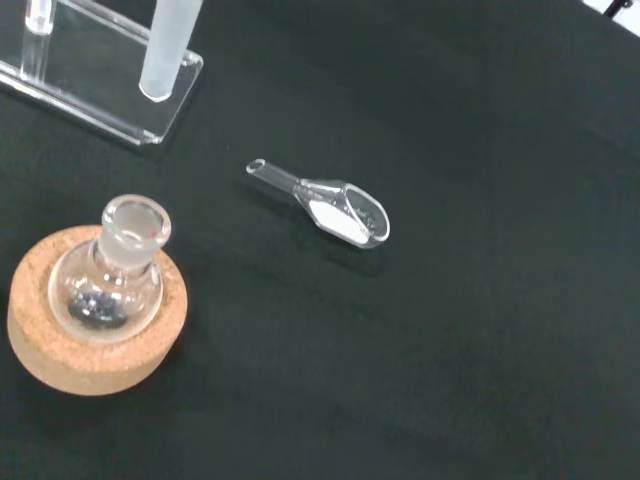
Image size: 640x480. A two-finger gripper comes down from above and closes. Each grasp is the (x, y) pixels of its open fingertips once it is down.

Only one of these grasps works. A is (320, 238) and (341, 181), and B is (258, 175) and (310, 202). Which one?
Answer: A

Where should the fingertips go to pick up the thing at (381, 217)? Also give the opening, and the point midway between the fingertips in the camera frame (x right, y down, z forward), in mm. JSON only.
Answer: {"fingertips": [[299, 222], [323, 175]], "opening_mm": 52, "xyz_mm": [-8, -29, 417]}

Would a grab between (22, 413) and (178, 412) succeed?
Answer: No

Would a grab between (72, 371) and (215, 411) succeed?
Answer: No

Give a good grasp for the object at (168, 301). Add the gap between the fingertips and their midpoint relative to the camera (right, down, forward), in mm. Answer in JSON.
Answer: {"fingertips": [[43, 221], [197, 279]], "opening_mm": 69, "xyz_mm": [-88, 5, 269]}

